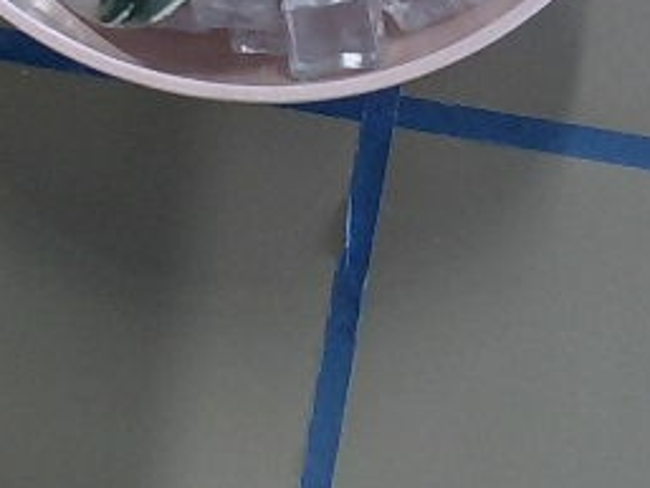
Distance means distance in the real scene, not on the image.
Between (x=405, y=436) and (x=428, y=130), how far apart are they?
0.095 metres

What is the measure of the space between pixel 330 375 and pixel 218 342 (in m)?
0.036

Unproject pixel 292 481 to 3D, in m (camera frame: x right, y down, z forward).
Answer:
(-0.010, 0.073, 0.358)

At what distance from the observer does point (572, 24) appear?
0.364m

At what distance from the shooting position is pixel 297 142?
1.184 ft

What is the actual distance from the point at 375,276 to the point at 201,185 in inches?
2.39

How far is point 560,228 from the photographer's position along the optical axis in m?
0.362

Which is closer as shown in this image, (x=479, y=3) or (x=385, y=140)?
(x=479, y=3)

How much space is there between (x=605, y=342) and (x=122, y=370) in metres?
0.149

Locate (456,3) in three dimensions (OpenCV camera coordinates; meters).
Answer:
(0.035, -0.064, 0.315)

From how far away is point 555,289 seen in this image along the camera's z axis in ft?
1.187

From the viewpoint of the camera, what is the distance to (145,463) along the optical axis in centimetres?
35.7

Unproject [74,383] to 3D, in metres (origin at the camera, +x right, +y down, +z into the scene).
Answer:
(-0.077, 0.043, 0.358)

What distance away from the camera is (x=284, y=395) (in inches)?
14.13

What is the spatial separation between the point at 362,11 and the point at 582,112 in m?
0.088

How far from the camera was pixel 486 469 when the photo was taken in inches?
14.17

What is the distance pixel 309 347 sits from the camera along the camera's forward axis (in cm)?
35.9

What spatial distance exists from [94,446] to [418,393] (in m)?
0.101

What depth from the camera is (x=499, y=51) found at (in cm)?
36.4
